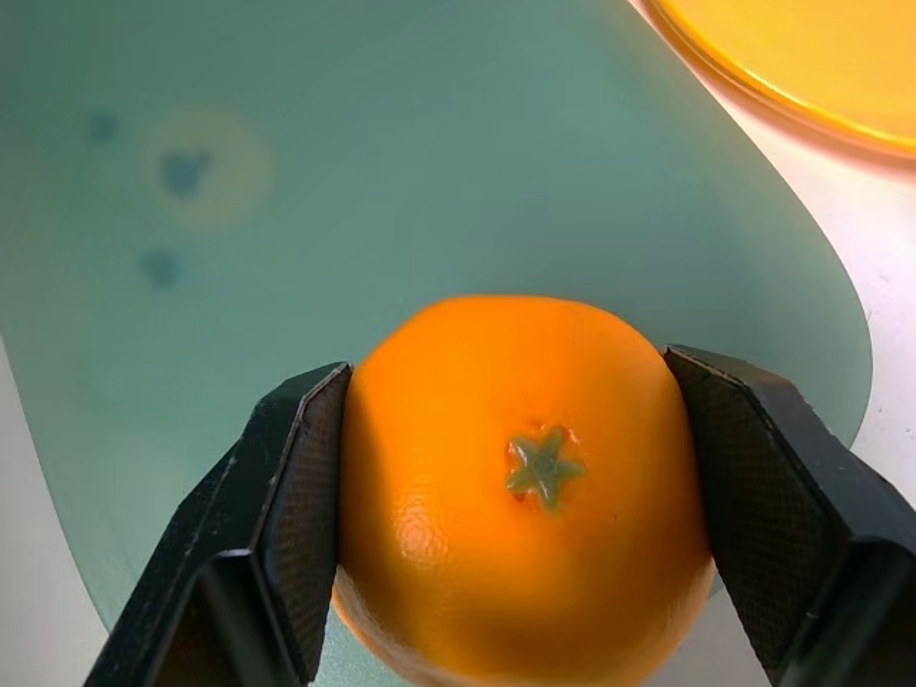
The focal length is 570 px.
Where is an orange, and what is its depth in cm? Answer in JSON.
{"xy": [523, 537], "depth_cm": 7.0}
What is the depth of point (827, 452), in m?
0.064
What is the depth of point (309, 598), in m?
0.068
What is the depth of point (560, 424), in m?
0.076
